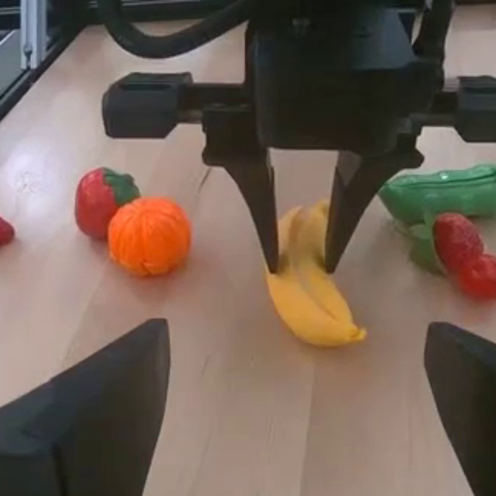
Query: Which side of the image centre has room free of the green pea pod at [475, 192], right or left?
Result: left
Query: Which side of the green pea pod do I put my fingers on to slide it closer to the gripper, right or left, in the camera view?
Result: right
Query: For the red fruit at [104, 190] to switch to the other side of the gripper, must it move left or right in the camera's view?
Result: right
